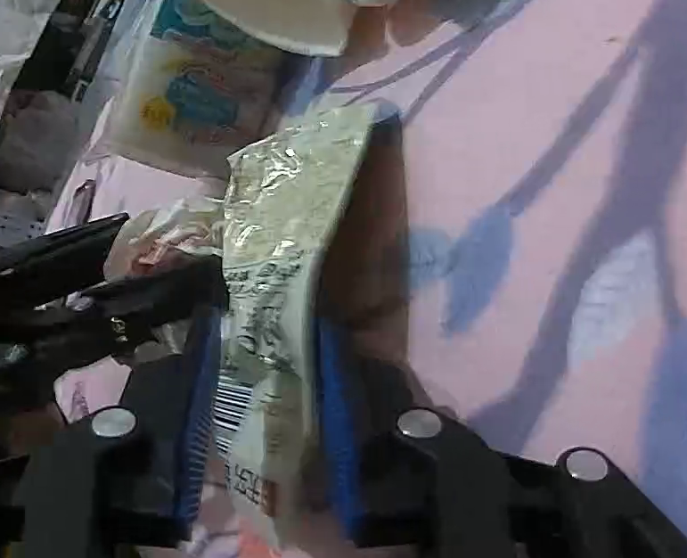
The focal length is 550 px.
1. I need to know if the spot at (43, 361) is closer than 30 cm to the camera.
Yep.
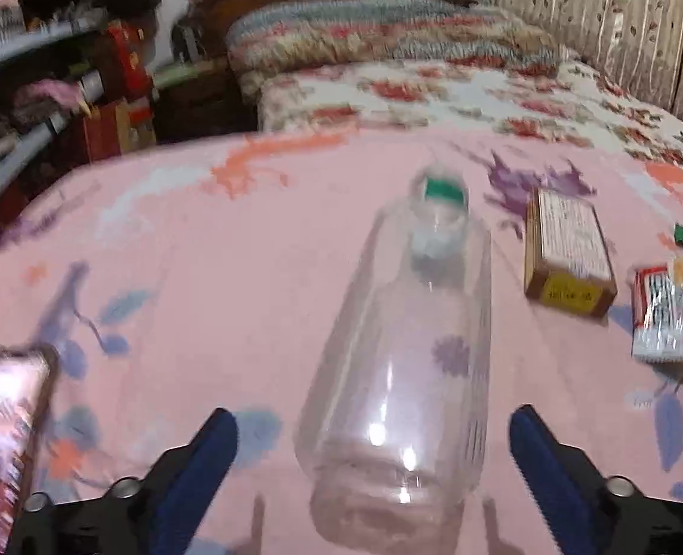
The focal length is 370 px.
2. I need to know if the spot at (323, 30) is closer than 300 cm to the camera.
Yep.
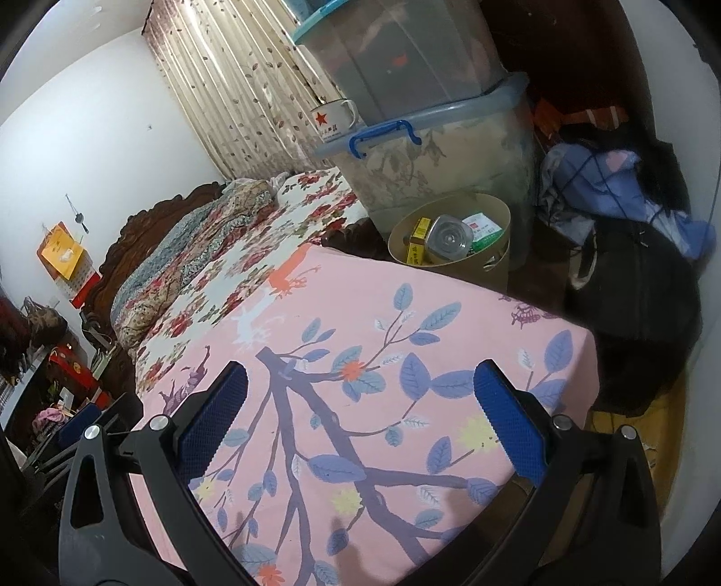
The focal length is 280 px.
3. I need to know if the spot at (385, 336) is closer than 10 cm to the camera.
Nope.
